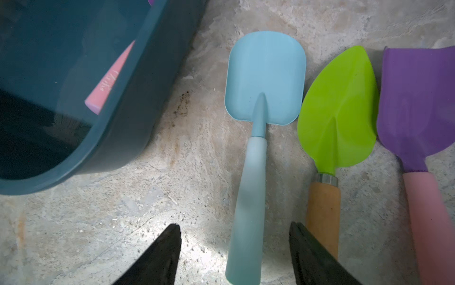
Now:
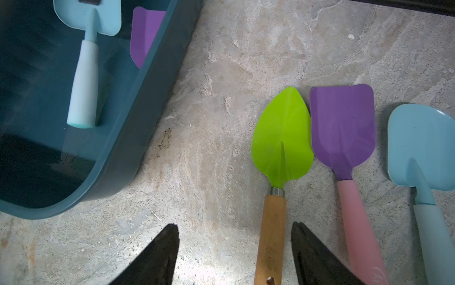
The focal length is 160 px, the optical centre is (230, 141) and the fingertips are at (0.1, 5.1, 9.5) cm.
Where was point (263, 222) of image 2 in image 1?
[311, 216]
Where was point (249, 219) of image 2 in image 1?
[287, 210]
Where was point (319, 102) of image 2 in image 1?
[391, 69]
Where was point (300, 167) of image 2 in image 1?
[359, 151]
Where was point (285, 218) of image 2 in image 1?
[339, 213]
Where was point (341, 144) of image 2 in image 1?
[412, 126]
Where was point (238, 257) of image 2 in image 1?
[271, 255]
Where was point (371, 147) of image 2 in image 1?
[451, 132]
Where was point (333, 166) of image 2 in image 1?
[399, 153]
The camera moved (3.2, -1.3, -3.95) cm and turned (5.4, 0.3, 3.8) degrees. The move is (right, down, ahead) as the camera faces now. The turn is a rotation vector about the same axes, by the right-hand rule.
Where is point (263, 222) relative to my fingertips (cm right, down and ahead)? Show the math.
Match in image 1: (311, 216)
Lens distortion: small
With the camera's turn undone = (311, 216) rotated by (-5.4, -0.3, -3.8) degrees = (319, 229)
Parallax in x = 319 − 263 = 56 px
Pixels from centre = 319 − 230 = 89 px
Depth = (focal length × move right − pixels from centre × move ahead) ÷ parallax = (160 × 3.2 − 89 × (-3.95)) ÷ 56 = (512 − (-351.55)) ÷ 56 = 863.55 ÷ 56 = 15.4 cm
Right of the camera ≈ 3.2 cm
Down from the camera ≈ 7.3 cm
From the fingertips = (right, down, depth) − fingertips = (3.2, 7.3, 15.4) − (0.1, 5.1, 9.5) = (3.1, 2.2, 5.9) cm
Is that point where the fingertips would close? no
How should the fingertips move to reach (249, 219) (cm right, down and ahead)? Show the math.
Match in image 1: (287, 210)
Lens distortion: small
With the camera's turn undone = (287, 210) rotated by (-5.4, -0.3, -3.8) degrees = (294, 224)
Parallax in x = 294 − 249 = 45 px
Pixels from centre = 294 − 230 = 64 px
Depth = (focal length × move right − pixels from centre × move ahead) ÷ parallax = (160 × 3.2 − 64 × (-3.95)) ÷ 45 = (512 − (-252.8)) ÷ 45 = 764.8 ÷ 45 = 17.0 cm
Right of the camera ≈ 2.1 cm
Down from the camera ≈ 7.7 cm
From the fingertips = (right, down, depth) − fingertips = (2.1, 7.7, 17.0) − (0.1, 5.1, 9.5) = (2.0, 2.6, 7.5) cm
Is that point where the fingertips would close? no
